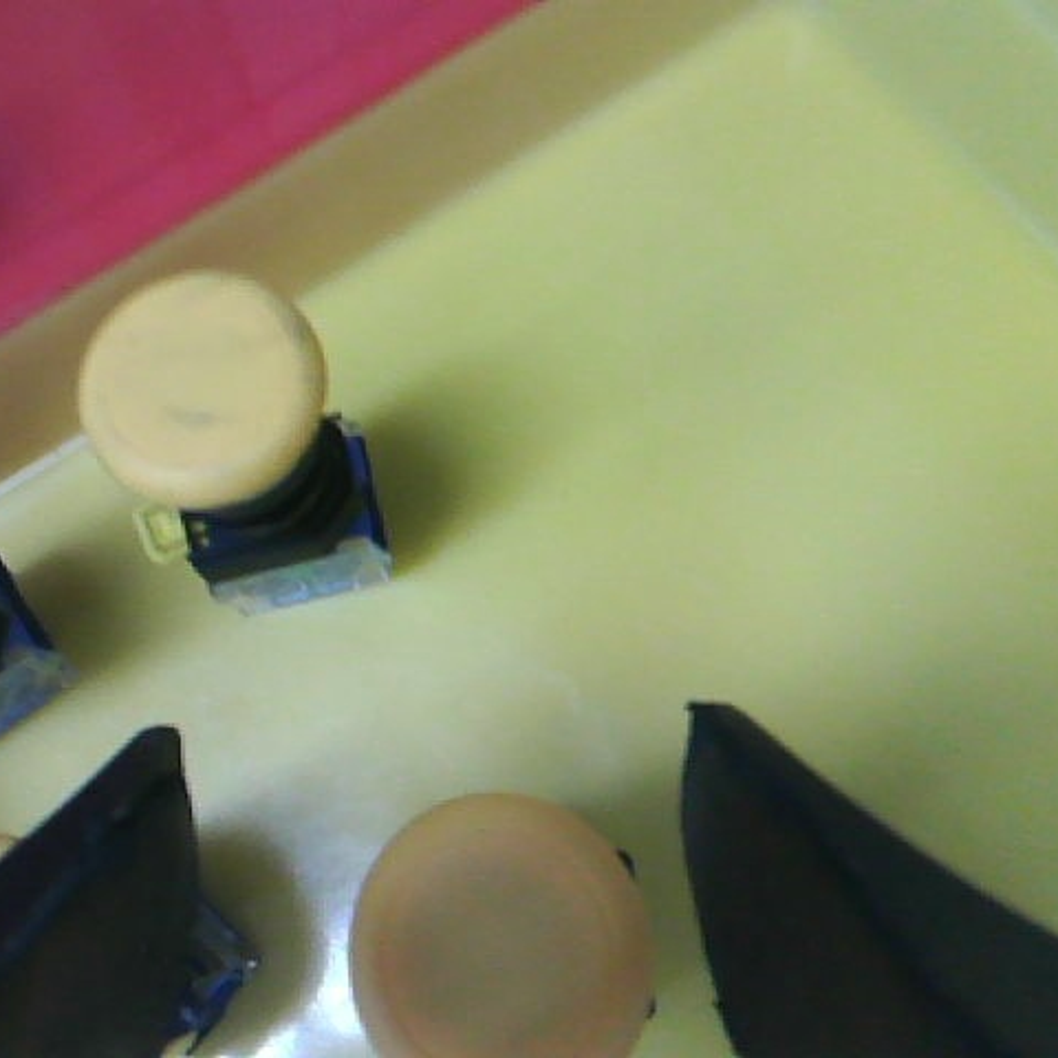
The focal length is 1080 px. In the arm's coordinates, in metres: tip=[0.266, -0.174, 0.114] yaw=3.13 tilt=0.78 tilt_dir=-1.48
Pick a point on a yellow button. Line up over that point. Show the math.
Yellow button: at (203, 369)
Spot straight below the gripper: (478, 837)
Offset right in the picture ~ -0.040 m
Offset up in the picture ~ 0.070 m
Picture right, in the arm's axes = (cos(yaw), sin(yaw)) = (cos(3.13), sin(3.13)) = (-1.000, 0.012)
Picture up, in the arm's axes = (-sin(yaw), cos(yaw)) = (-0.012, -1.000)
Move = offset right * picture right + offset up * picture up = -0.040 * (-1.000, 0.012) + 0.070 * (-0.012, -1.000) = (0.039, -0.070) m
Target = tip + move = (0.266, -0.174) + (0.039, -0.070) = (0.305, -0.244) m
Length of the move = sqrt(0.039**2 + (-0.070)**2) = 0.080 m
Lined up already (within 0.02 m)? 0.080 >= 0.02, so no
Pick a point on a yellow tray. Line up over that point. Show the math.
Yellow tray: at (719, 309)
Spot straight below the gripper: (478, 837)
Offset right in the picture ~ 0.053 m
Offset up in the picture ~ 0.120 m
Picture right, in the arm's axes = (cos(yaw), sin(yaw)) = (cos(3.13), sin(3.13)) = (-1.000, 0.012)
Picture up, in the arm's axes = (-sin(yaw), cos(yaw)) = (-0.012, -1.000)
Move = offset right * picture right + offset up * picture up = 0.053 * (-1.000, 0.012) + 0.120 * (-0.012, -1.000) = (-0.054, -0.119) m
Target = tip + move = (0.266, -0.174) + (-0.054, -0.119) = (0.212, -0.293) m
Length of the move = sqrt((-0.054)**2 + (-0.119)**2) = 0.131 m
Lined up already (within 0.02 m)? 0.131 >= 0.02, so no
